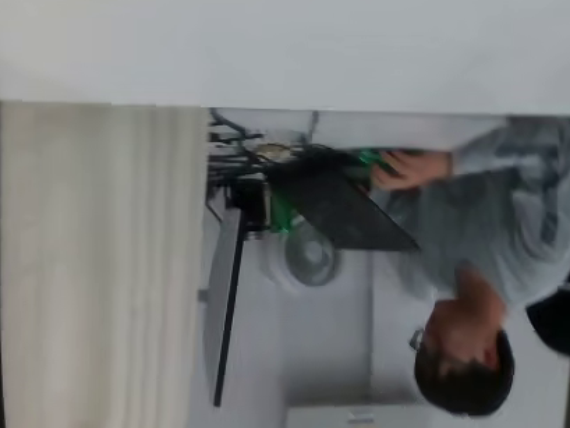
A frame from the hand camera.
How far from the camera would you say the seated person at (502, 260) is (m)? Tell me briefly. Roughly 1.84 meters.
Estimate how far from the lens the spot at (68, 188) is. Measure in m. Tell me briefly. 0.75 meters from the camera.
Give me the range from the camera to the spot at (367, 331). Measure in m. Tell me briefly. Its depth is about 3.43 meters.
Please report the distance between the lens and the spot at (342, 234). Measure in m. Tell me briefly. About 2.01 meters from the camera.
How far is the spot at (245, 303) from where the picture was taken (m)? Tell me briefly. Its depth is about 3.40 meters.
Work out how far the spot at (311, 244) is from the camera's viewpoint. Measure in m. Tell me briefly. 3.22 meters, roughly.
please estimate depth for the spot at (36, 11)
Measure in m. Tell me briefly. 0.45 meters or so.
